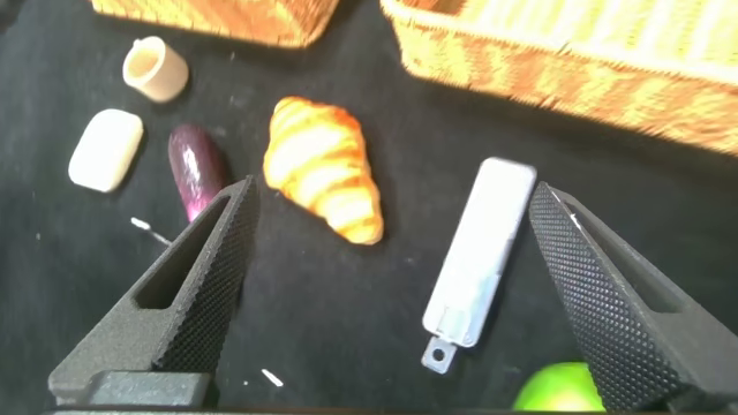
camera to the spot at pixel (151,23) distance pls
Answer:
Estimated at 46.8 cm.
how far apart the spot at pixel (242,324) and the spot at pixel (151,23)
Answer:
I get 40.7 cm.
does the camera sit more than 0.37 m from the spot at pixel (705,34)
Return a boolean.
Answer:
False
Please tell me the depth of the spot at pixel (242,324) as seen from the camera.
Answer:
I'd say 30.0 cm.
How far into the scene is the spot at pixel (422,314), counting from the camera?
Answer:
Looks like 25.7 cm.
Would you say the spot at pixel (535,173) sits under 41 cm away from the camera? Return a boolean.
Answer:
True
